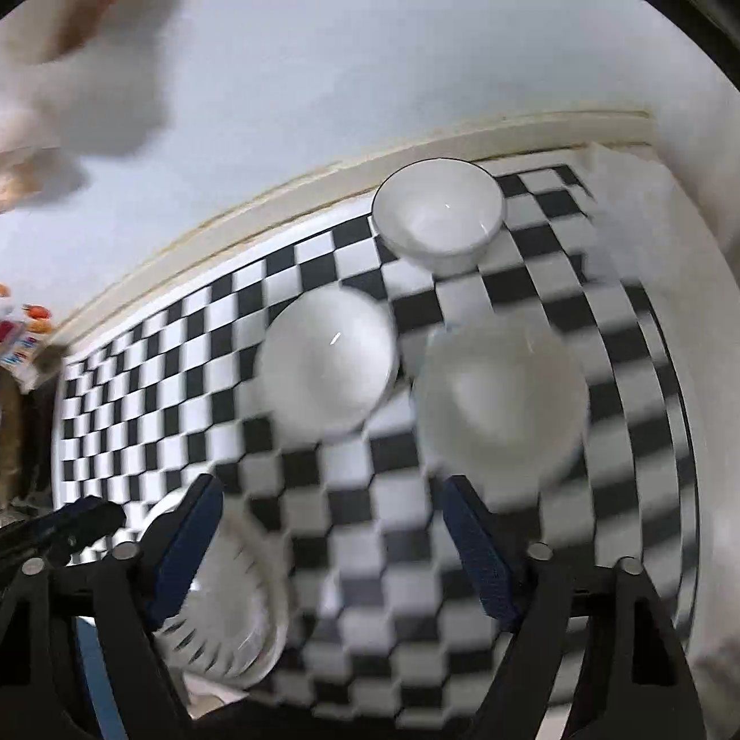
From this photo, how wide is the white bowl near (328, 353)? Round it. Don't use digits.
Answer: Twelve centimetres.
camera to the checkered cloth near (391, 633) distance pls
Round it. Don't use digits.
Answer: Twenty-four centimetres.
